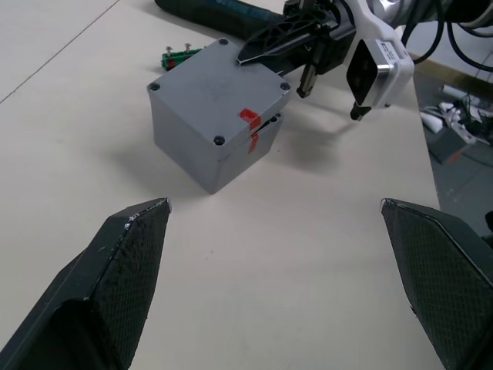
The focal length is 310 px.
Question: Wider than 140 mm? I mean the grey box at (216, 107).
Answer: Nope.

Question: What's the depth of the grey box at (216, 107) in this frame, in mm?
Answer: About 205 mm from the camera.

